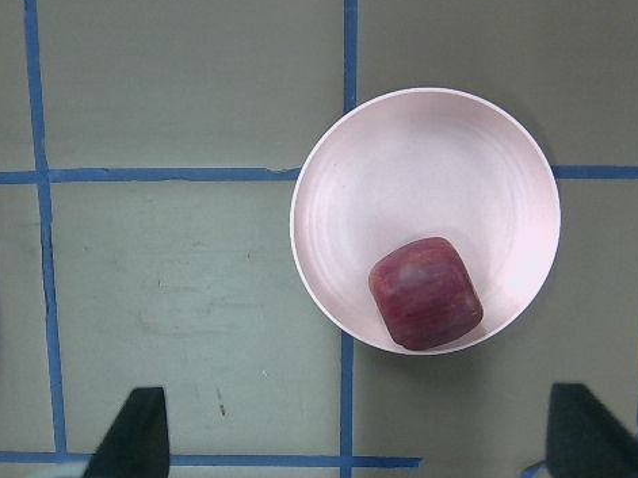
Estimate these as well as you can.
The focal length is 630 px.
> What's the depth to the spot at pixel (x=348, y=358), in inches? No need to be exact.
approx. 20 inches
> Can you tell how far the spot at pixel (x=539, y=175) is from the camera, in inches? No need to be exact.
approx. 18 inches
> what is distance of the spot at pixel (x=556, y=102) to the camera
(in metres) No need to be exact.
approx. 0.48 metres
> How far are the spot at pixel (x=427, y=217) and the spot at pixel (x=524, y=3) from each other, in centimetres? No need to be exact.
approx. 17 centimetres
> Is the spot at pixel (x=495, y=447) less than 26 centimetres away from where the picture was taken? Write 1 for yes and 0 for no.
0
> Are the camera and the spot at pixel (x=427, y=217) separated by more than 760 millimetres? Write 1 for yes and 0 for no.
0
